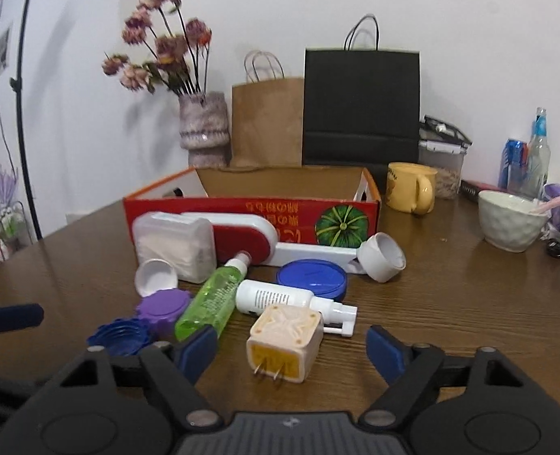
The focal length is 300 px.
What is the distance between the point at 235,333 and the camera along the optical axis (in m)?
0.228

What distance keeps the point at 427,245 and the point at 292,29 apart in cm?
64.5

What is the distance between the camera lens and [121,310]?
10.18 inches

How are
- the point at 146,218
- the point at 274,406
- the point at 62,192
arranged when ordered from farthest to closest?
1. the point at 62,192
2. the point at 146,218
3. the point at 274,406

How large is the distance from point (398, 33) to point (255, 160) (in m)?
0.497

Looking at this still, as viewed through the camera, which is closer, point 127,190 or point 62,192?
point 127,190

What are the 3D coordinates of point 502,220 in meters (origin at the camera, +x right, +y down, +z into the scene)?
(0.306, -0.018, 0.336)

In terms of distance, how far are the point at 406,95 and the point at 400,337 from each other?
0.522 m

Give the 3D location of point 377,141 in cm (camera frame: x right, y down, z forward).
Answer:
(20.3, -18.7, 60.3)

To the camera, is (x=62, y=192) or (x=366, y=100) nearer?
(x=366, y=100)

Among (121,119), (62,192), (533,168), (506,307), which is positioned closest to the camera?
(506,307)

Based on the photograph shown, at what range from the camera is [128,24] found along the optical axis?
0.528 m

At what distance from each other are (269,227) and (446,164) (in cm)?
47.4

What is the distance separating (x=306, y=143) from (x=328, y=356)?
21.20 inches

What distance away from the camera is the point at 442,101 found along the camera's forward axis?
0.618 m

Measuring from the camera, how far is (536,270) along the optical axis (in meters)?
0.294

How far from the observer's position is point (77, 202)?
3.816ft

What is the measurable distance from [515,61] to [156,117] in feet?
3.472

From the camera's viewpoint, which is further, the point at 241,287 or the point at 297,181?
the point at 297,181

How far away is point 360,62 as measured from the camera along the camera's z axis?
0.563 m

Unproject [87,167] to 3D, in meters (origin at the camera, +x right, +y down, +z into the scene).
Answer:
(-0.803, -0.269, 1.067)

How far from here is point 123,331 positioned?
7.92 inches

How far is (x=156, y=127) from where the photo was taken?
2.956 ft
